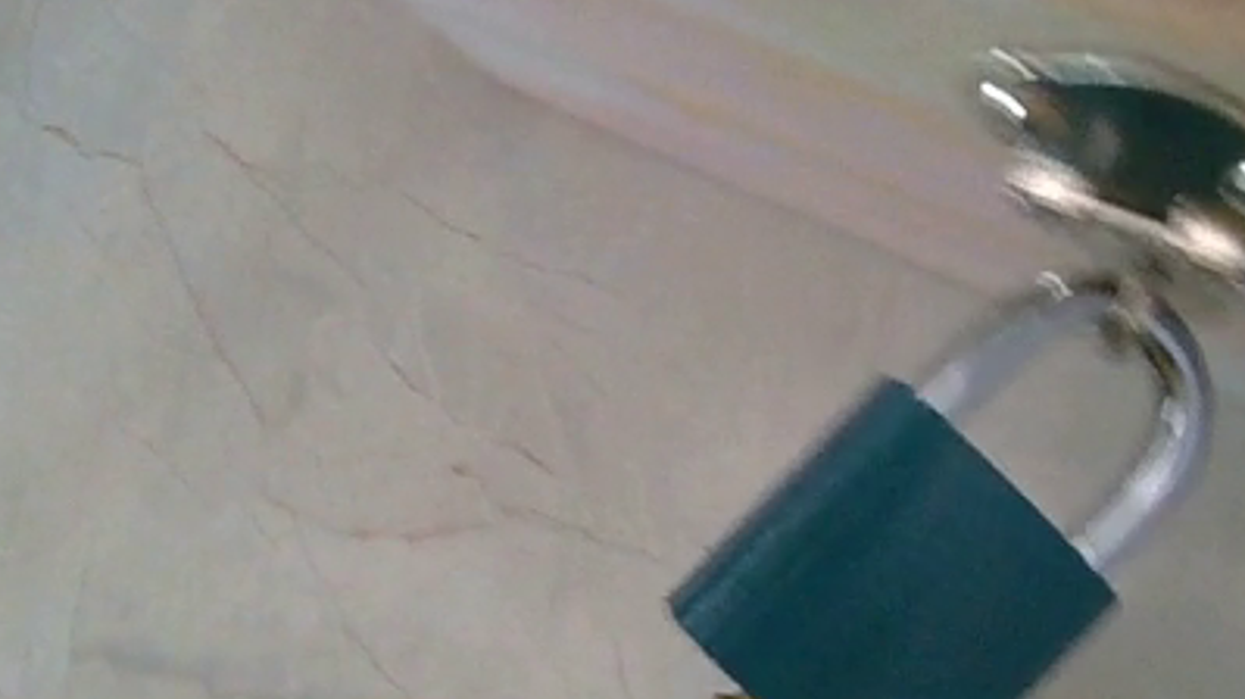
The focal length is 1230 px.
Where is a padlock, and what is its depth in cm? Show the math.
Position in the image: (893, 594)
Endpoints: (859, 404), (1089, 629)
Apparent size = sqrt((1089 - 859)**2 + (629 - 404)**2) = 322 px
Physical size ~ 2.2 cm
Distance = focal length * physical size / apparent size = 1230 * 2.2 / 322 = 8.4 cm
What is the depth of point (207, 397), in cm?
20.0
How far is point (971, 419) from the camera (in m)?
0.148
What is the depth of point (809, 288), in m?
0.162
